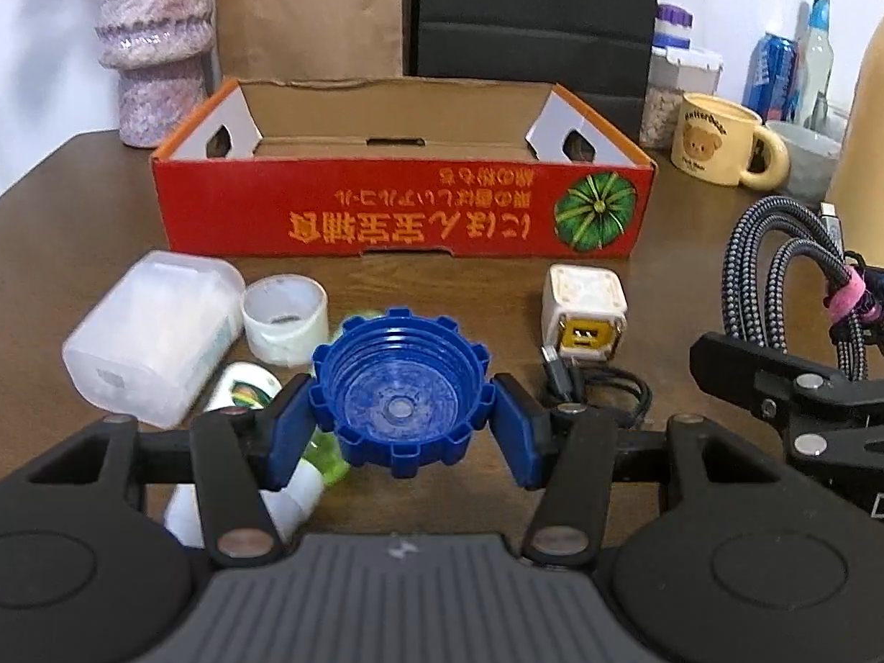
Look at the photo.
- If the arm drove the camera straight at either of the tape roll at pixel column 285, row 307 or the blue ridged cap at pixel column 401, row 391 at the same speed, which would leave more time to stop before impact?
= the tape roll
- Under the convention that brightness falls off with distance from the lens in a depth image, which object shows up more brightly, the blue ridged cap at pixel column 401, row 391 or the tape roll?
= the blue ridged cap
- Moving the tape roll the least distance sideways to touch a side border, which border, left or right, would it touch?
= left
